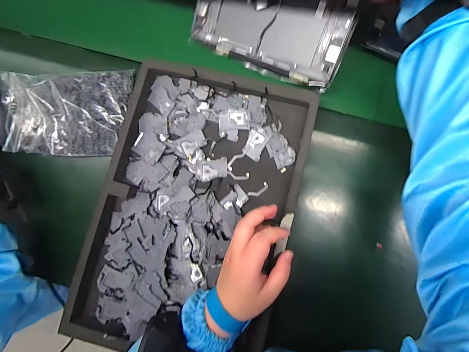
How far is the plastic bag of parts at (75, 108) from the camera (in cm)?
44.2
